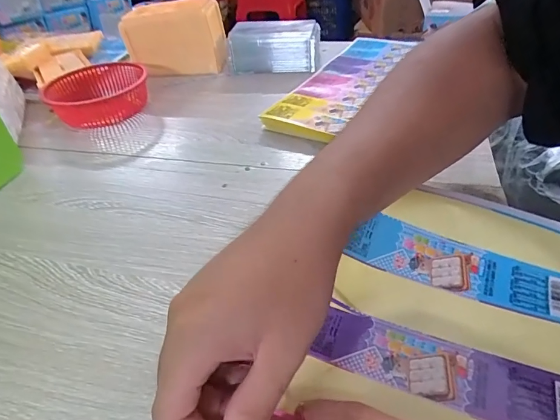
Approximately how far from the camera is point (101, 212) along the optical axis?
0.38 meters

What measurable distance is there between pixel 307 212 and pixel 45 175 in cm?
35.8

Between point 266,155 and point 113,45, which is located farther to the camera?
point 113,45

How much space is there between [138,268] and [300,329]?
0.597 feet

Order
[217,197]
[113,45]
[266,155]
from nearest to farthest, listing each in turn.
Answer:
1. [217,197]
2. [266,155]
3. [113,45]

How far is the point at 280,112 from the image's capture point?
0.46m

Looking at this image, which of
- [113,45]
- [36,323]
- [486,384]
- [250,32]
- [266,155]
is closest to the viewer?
[486,384]

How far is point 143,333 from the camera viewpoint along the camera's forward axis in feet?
0.88

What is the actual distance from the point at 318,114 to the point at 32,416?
1.236ft

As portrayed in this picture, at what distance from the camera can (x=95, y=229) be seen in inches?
14.00

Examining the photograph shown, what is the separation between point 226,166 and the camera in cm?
41.3

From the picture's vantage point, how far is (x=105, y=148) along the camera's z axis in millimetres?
458

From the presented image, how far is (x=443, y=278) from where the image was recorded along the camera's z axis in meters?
0.28

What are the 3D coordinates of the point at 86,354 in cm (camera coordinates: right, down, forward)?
(-13.0, 9.7, 25.9)

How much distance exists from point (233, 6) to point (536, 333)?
2.83 meters

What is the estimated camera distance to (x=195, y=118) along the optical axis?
0.51m

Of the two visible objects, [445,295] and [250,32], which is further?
[250,32]

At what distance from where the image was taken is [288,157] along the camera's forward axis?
0.41 m

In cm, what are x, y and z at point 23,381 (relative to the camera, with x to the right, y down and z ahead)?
(-16.4, 11.0, 24.8)

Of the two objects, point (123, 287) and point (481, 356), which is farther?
point (123, 287)

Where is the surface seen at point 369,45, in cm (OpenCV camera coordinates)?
(14.7, -27.1, 63.7)

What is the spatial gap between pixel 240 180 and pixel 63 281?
0.591ft

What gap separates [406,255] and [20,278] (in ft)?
1.01
